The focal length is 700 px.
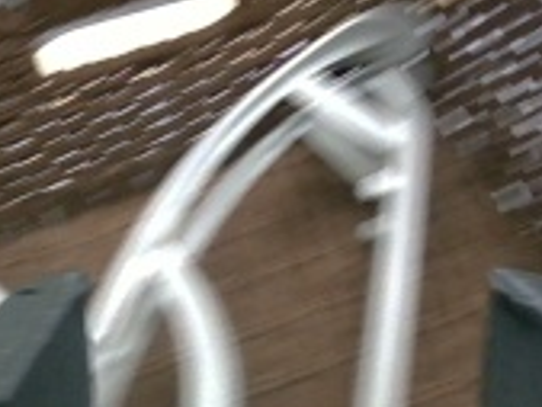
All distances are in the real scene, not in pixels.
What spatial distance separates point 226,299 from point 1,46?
134 millimetres

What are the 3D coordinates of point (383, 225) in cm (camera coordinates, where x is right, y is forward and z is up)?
(4.9, 30.7, -1.0)

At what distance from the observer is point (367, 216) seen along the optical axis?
313 mm

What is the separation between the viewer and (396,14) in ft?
1.019

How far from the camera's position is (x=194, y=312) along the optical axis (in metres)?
0.231

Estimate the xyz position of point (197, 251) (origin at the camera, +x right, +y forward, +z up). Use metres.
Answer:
(-0.033, 0.303, -0.022)

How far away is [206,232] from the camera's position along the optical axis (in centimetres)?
28.9

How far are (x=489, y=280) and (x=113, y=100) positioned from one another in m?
0.175

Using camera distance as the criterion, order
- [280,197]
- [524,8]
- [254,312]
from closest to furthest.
[524,8], [254,312], [280,197]

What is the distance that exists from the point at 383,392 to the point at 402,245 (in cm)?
6.5

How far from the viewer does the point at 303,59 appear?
0.295 meters

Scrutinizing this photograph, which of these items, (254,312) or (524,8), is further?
(254,312)

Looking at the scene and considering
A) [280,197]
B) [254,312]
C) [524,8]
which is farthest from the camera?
[280,197]

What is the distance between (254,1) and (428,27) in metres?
0.077

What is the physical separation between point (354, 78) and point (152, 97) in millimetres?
88

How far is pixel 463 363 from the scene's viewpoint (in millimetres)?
267

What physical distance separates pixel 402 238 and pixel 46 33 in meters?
0.163

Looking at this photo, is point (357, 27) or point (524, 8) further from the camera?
point (357, 27)

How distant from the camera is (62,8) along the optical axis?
267 millimetres

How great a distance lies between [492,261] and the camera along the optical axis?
293 millimetres

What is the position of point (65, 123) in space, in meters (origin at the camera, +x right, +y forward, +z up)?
(-0.088, 0.298, 0.034)

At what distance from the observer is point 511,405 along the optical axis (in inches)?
3.75
